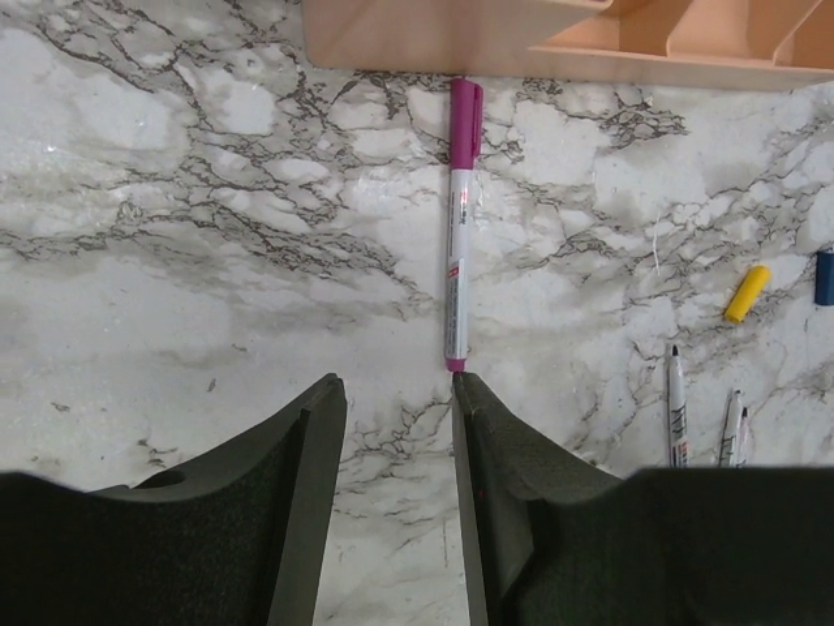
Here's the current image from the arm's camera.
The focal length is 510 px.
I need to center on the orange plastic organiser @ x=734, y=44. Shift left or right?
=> Right
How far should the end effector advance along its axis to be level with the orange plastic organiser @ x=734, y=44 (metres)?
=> 0.211 metres
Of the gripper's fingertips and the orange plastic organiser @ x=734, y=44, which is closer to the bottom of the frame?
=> The gripper's fingertips
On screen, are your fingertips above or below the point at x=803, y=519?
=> Above
